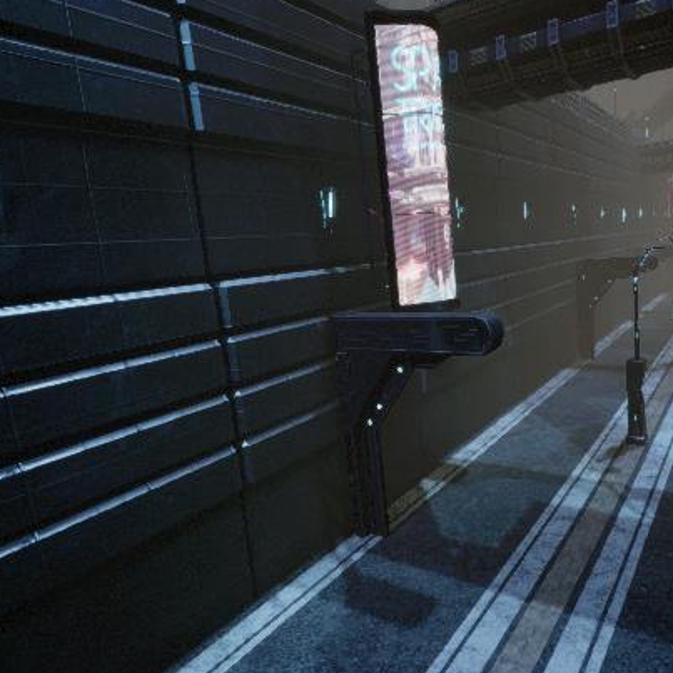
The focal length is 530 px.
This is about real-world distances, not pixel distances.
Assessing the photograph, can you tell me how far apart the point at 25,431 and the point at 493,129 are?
15714mm

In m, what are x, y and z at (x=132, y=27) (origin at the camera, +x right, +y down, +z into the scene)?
(-2.81, -4.39, 8.10)

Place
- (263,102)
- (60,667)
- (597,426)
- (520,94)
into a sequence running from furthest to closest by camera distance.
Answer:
1. (597,426)
2. (520,94)
3. (263,102)
4. (60,667)

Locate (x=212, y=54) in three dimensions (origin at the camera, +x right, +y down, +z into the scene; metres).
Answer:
(-1.93, -4.59, 9.09)

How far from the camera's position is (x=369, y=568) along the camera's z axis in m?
10.7

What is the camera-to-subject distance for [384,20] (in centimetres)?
1150

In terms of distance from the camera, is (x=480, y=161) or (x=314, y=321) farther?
(x=480, y=161)

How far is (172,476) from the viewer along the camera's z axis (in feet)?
28.6

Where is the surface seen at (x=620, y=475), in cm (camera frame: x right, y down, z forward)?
(729, 356, 1277)

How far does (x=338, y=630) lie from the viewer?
29.9ft

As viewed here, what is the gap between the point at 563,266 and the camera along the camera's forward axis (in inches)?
912

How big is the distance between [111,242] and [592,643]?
9.31 metres

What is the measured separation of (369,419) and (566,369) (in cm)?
1571

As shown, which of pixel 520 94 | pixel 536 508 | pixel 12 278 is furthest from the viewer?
pixel 520 94

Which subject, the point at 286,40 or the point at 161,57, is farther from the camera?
the point at 286,40

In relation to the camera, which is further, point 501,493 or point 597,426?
point 597,426

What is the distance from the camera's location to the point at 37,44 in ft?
24.0

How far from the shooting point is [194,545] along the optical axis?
926 cm

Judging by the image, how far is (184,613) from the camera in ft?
30.0

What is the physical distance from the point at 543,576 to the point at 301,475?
200 inches

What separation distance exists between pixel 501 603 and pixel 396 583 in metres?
2.03

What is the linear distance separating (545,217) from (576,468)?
12178 mm

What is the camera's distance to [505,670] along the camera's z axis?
7551 mm
